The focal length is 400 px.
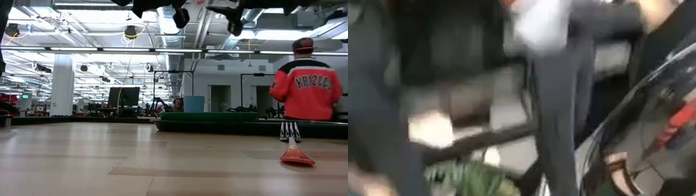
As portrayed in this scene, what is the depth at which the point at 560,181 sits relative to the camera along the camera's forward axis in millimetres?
160

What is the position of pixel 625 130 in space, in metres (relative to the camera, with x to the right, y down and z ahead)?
(0.025, 0.008, 0.093)

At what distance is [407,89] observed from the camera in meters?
0.193

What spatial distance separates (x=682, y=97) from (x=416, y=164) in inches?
4.49

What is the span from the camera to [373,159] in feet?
0.536

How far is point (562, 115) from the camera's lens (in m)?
0.176

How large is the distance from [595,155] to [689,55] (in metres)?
0.033

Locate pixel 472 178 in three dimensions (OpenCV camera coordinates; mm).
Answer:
(-69, 112, 550)

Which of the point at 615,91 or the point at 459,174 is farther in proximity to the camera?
the point at 459,174

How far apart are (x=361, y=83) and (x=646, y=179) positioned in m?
0.142

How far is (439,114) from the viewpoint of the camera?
0.651 ft

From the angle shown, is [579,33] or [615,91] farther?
[615,91]

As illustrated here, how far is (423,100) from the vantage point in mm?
195

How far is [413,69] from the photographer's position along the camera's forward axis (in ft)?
0.630

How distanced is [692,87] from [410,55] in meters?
0.138

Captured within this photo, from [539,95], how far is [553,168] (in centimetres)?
3.3

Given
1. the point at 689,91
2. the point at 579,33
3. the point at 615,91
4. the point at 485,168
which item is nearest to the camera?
the point at 689,91

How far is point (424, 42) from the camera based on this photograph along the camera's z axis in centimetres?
19.1

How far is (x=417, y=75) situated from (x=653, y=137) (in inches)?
5.30

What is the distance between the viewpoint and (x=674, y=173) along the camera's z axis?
74 mm

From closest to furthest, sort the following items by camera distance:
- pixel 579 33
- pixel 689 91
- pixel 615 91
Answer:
pixel 689 91
pixel 579 33
pixel 615 91

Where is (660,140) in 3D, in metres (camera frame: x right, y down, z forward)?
(0.030, 0.009, 0.083)

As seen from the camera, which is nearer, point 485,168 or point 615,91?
point 615,91
